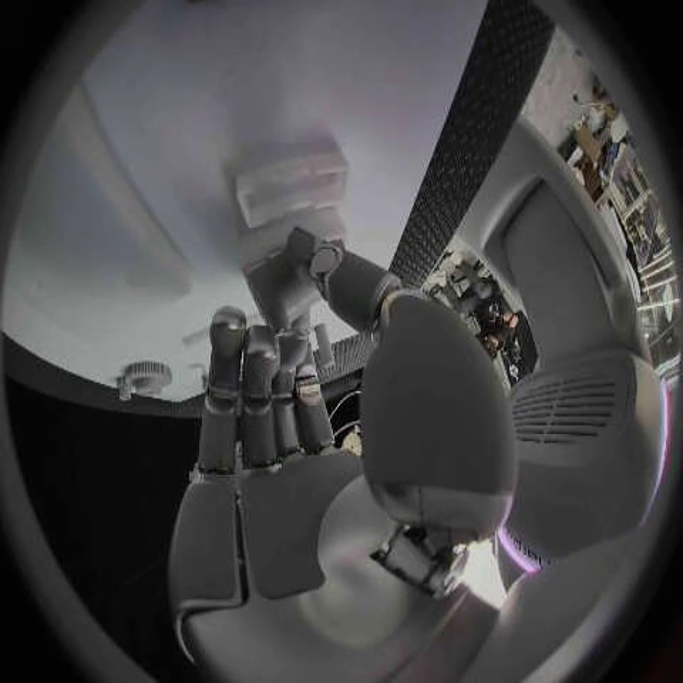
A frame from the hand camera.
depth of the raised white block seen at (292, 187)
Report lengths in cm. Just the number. 8.7
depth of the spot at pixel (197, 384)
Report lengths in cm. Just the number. 26.7
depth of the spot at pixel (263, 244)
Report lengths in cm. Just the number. 11.2
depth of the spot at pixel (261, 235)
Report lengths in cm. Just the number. 10.6
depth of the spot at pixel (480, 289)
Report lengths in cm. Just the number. 176.8
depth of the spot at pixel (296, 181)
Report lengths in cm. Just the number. 8.5
